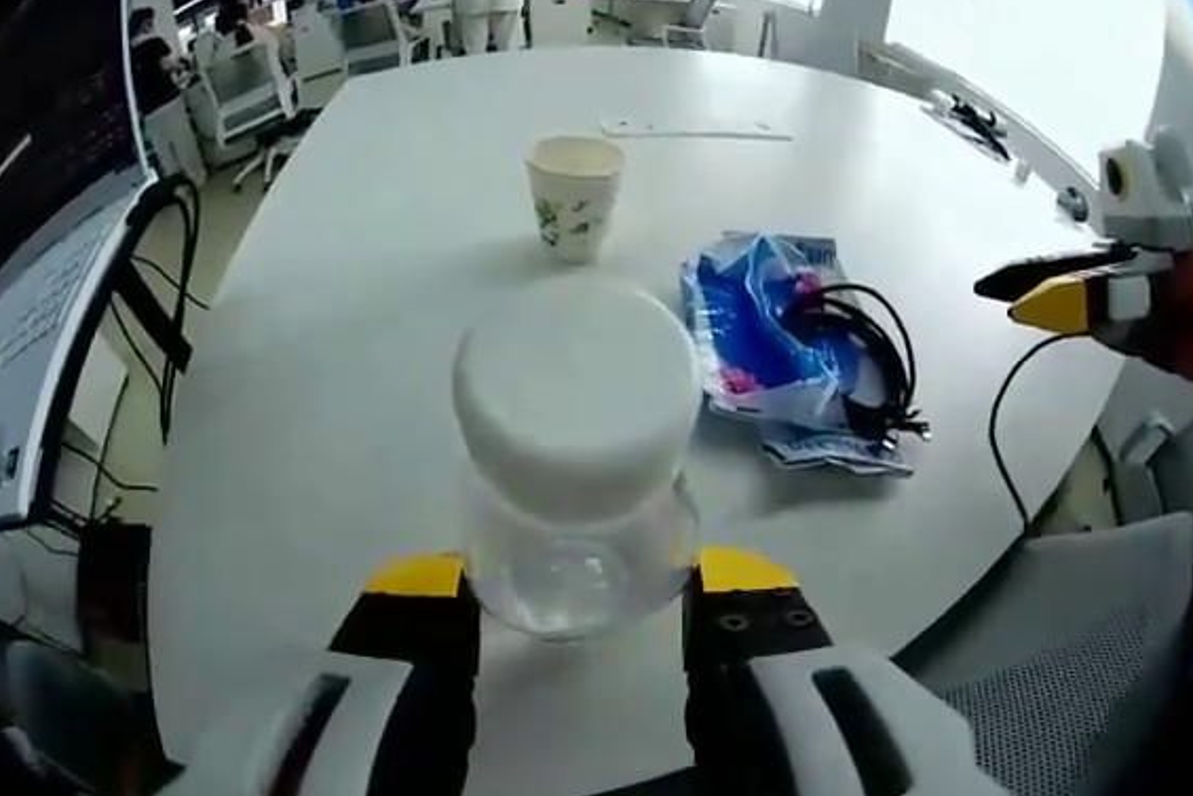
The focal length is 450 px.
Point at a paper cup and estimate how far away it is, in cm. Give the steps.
Pixel: (575, 218)
Endpoints: (533, 200), (613, 200)
Span in the image = 613 - 533 = 80 px
Actual span ≈ 5.6 cm
Distance = focal length × actual span / span in the image = 450 × 5.6 / 80 = 31.5 cm
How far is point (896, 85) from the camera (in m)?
1.608
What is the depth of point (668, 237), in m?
0.363
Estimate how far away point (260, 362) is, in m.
0.270
